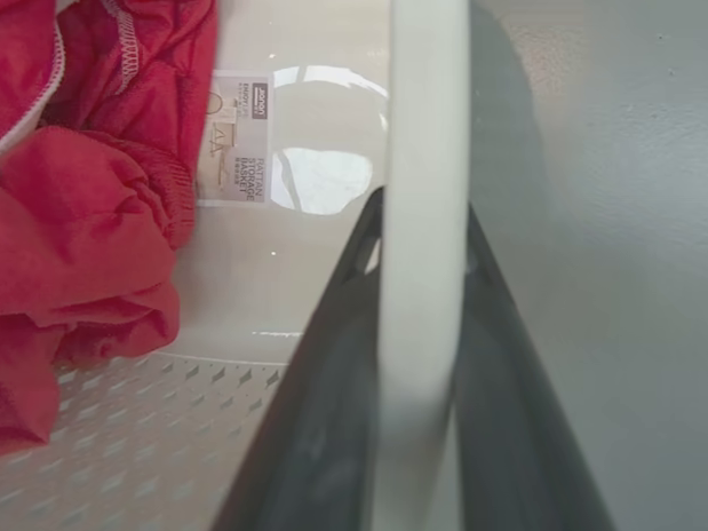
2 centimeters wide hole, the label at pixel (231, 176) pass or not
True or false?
False.
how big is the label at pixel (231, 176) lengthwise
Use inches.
2.4 inches.
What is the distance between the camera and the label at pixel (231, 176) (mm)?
251 millimeters.
